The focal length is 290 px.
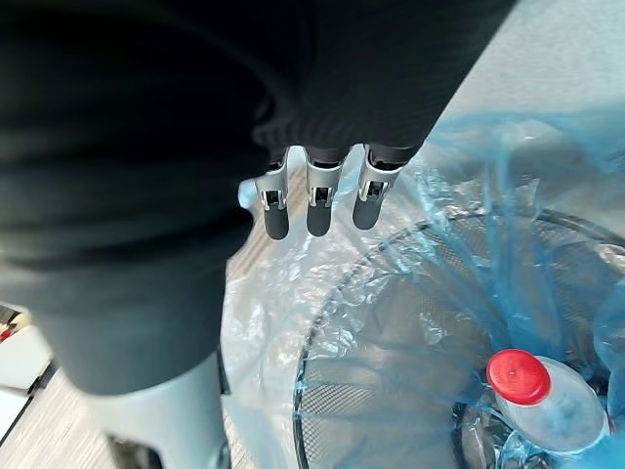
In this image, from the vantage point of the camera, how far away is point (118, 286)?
2.17 inches

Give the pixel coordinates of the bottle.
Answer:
[546,396]

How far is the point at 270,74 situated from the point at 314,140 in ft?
0.086

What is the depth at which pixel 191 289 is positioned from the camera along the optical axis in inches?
2.50

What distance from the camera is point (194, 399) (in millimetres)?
73

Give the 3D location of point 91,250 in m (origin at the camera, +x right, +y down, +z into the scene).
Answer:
(-0.036, 0.001, 0.051)

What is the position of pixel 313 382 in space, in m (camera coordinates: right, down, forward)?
(0.008, 0.107, 0.230)

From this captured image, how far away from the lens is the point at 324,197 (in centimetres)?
16.8

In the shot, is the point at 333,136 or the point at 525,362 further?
the point at 525,362

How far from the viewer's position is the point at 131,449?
7.0 cm

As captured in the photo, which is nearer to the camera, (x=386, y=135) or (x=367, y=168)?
(x=386, y=135)

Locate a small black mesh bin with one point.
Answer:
(392, 293)

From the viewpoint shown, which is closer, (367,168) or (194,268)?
(194,268)

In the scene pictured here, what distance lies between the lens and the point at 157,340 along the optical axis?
0.206 feet

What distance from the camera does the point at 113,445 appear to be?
0.230 feet

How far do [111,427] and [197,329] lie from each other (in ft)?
0.102

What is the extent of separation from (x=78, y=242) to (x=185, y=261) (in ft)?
0.057

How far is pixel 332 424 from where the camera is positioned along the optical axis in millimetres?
225

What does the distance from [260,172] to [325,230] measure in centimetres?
12.0
